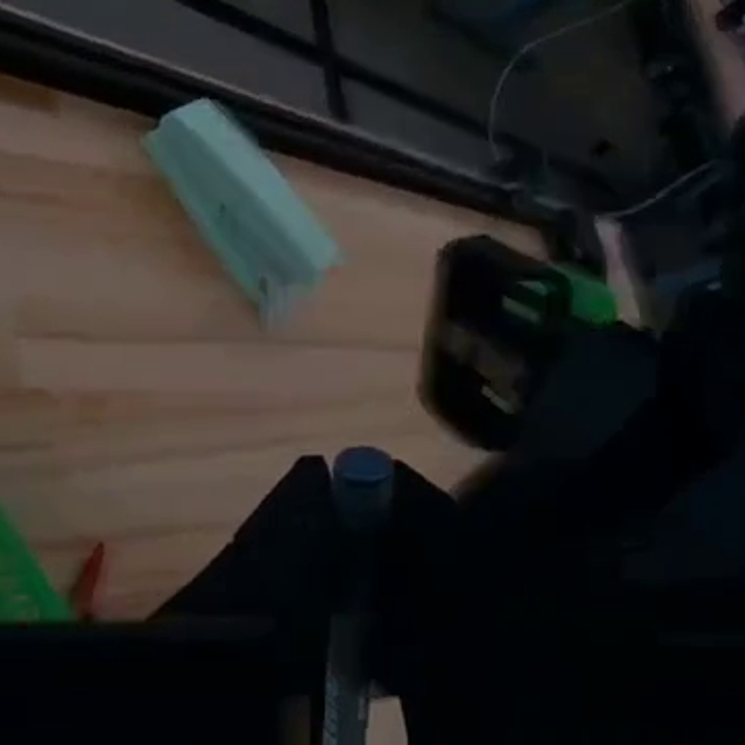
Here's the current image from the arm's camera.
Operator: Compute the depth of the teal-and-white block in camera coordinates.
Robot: roughly 34.9 centimetres
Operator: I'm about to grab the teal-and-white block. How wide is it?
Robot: roughly 5.6 centimetres
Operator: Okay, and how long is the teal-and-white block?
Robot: roughly 11.4 centimetres
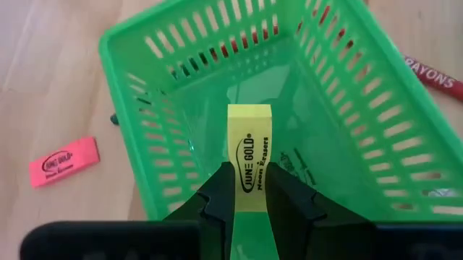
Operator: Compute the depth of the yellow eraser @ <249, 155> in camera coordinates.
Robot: roughly 10.1 centimetres
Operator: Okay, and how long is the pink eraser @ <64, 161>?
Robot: roughly 5.3 centimetres
